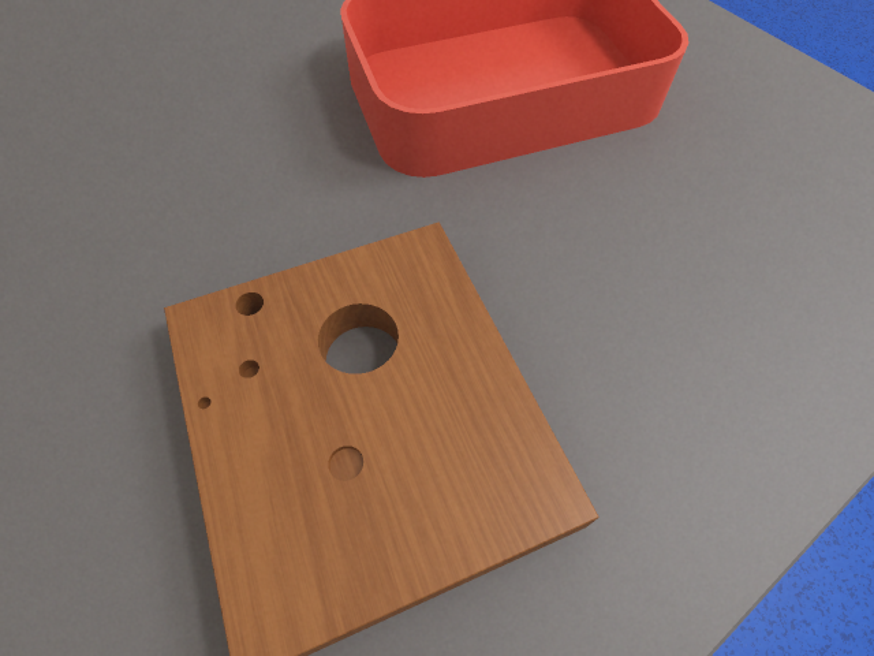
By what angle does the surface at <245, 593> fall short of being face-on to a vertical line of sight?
0 deg
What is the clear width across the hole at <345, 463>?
0.018 m
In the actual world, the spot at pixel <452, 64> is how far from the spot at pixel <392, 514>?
0.392 m
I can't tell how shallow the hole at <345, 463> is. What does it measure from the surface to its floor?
0.004 m
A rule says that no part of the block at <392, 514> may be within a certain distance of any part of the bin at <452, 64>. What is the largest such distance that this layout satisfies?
0.069 m
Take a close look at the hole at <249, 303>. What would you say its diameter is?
0.017 m
